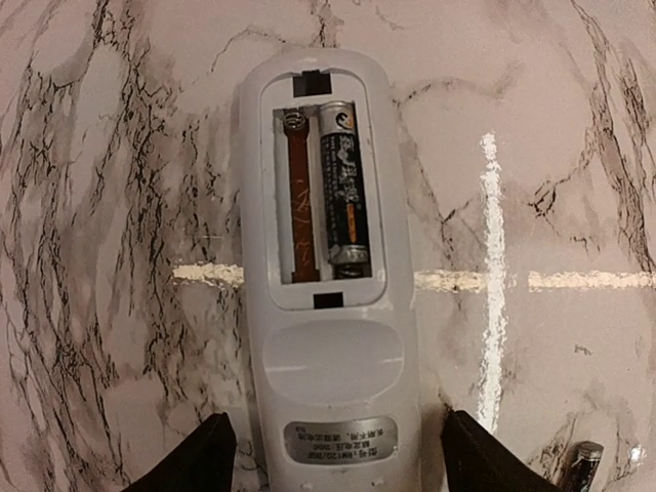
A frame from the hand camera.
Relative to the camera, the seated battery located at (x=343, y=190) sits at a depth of 8.2 centimeters.
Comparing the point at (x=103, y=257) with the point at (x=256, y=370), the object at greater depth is the point at (x=103, y=257).
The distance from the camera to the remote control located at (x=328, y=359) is 7.8 centimeters.
